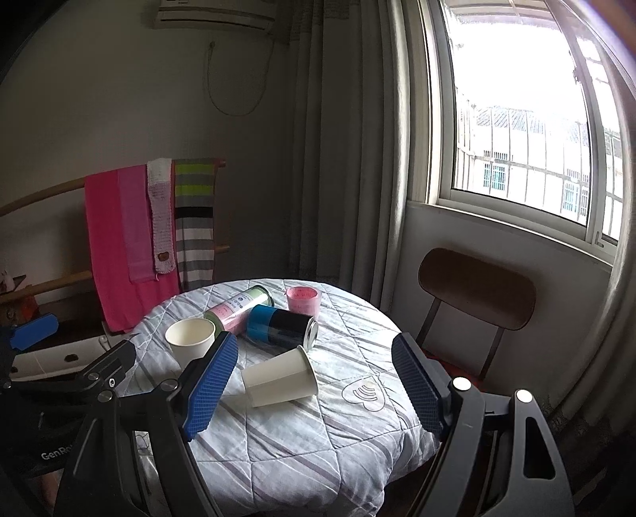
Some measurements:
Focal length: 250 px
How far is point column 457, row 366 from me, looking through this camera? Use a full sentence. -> Point column 457, row 366 appears at a camera distance of 80.2 centimeters.
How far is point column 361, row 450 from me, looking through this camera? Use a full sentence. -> Point column 361, row 450 appears at a camera distance of 23.2 centimeters.
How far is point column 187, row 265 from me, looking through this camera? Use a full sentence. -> Point column 187, row 265 appears at a camera distance of 113.6 centimeters.
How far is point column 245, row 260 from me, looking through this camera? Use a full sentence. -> Point column 245, row 260 appears at a camera distance of 162.3 centimeters.
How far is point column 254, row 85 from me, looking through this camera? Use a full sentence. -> Point column 254, row 85 appears at a camera distance of 129.0 centimeters.
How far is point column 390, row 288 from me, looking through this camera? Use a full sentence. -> Point column 390, row 288 appears at a camera distance of 101.4 centimeters.
